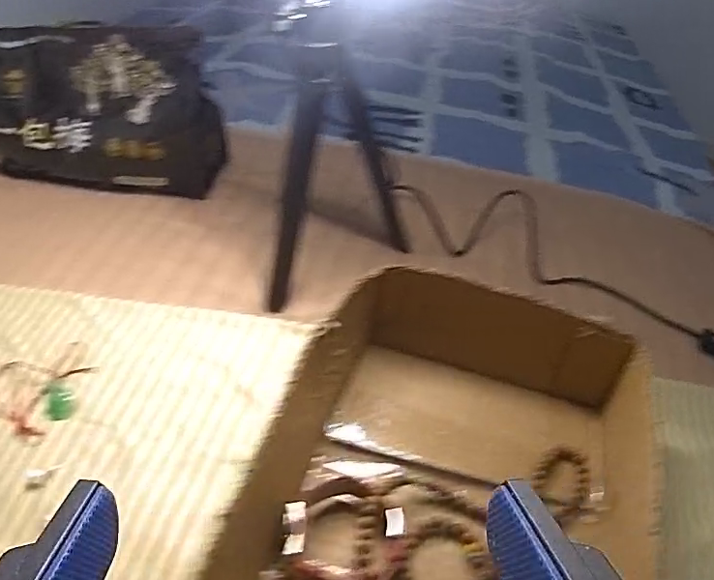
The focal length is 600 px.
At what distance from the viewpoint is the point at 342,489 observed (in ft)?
0.90

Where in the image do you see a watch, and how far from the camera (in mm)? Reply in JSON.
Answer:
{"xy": [342, 538], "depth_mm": 268}

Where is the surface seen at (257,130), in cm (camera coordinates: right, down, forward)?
(-9.9, -16.5, 59.0)

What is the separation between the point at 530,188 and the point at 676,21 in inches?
47.71

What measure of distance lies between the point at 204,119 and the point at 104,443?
0.27 meters

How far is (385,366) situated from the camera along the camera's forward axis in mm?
355

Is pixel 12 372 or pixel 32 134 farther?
pixel 32 134

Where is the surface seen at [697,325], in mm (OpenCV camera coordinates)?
(278, 24, 429)

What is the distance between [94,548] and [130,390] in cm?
25.6

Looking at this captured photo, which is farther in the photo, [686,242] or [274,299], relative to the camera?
[686,242]

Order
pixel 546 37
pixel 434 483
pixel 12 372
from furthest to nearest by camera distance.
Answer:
pixel 546 37 > pixel 12 372 > pixel 434 483

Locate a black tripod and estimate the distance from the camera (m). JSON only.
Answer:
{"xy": [300, 169], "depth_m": 0.376}

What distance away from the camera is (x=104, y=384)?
0.33 m

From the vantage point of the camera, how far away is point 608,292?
44.7 cm

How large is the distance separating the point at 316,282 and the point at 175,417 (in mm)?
150

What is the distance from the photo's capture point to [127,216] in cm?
46.6

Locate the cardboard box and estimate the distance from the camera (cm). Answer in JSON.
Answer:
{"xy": [256, 489], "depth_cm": 23.7}

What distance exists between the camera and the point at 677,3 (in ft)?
4.21

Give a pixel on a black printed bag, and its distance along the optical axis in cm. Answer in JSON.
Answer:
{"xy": [97, 112], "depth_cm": 45.4}

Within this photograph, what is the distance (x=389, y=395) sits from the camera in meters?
0.34

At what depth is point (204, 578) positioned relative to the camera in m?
0.20
